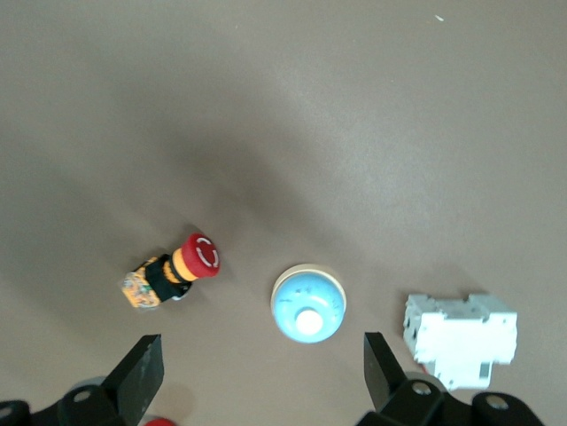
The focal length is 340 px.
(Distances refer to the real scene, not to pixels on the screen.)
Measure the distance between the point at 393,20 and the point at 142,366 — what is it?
0.898ft

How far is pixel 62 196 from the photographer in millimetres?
293

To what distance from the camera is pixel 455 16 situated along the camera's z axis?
252 millimetres

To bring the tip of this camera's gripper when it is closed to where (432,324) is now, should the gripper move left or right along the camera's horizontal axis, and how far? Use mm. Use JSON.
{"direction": "right", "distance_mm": 127}

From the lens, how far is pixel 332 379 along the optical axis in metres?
0.320

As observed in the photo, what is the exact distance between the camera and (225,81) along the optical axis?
0.268m

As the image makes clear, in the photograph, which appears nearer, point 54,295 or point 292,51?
point 292,51

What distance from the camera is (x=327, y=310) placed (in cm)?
26.7

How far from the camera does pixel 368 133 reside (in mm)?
272

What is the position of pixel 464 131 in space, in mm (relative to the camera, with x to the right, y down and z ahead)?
(141, -65, 269)

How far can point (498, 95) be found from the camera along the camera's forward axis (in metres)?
0.262

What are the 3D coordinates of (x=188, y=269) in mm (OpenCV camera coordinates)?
(-76, 43, 267)

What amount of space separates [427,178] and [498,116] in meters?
0.071

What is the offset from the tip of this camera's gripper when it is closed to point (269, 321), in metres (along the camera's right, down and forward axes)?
(-0.003, 0.038, 0.147)

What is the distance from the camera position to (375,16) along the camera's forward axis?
25.4 centimetres

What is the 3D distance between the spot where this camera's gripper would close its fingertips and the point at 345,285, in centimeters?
15.1

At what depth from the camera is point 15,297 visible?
316 millimetres

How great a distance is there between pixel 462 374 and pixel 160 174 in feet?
0.971

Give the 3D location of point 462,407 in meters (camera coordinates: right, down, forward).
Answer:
(0.053, 0.058, 0.102)

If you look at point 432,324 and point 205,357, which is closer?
point 432,324

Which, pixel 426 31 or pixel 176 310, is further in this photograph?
pixel 176 310

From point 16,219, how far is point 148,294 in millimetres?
140

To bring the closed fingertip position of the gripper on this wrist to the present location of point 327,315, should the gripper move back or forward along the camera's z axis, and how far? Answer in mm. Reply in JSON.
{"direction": "forward", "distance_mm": 104}

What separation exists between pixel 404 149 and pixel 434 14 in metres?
0.100

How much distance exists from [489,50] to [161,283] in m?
0.312
